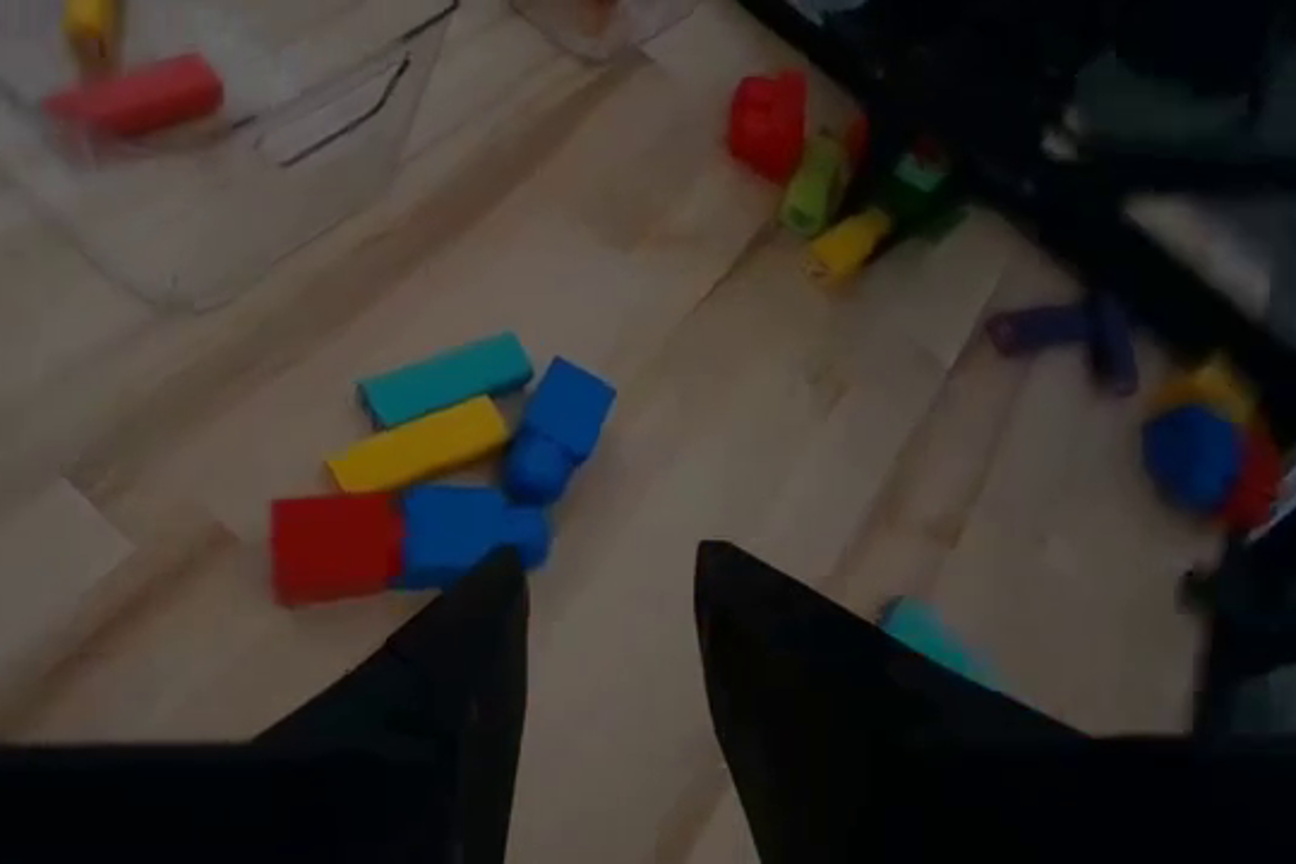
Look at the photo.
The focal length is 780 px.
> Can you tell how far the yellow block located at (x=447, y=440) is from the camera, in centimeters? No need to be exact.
It's about 32 centimeters away.
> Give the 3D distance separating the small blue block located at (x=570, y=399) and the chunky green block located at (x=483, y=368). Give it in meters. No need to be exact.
Close to 0.04 meters.
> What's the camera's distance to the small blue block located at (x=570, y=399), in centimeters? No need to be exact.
Roughly 33 centimeters.
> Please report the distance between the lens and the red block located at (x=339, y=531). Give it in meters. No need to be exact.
About 0.28 meters from the camera.
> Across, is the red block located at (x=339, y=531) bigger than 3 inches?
no
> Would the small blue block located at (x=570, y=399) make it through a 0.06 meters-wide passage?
yes
